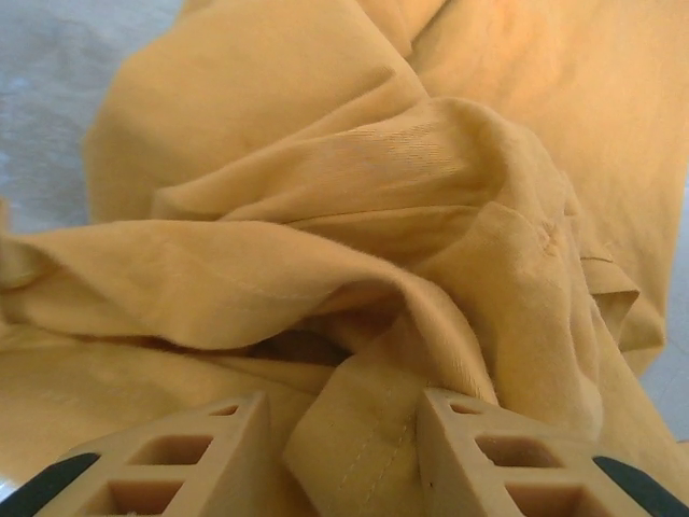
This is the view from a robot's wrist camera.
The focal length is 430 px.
What's the move from fingertips to the shirt at (323, 162), per gripper axis, in mm? Positive means right and down and forward. (-6, -45, 40)
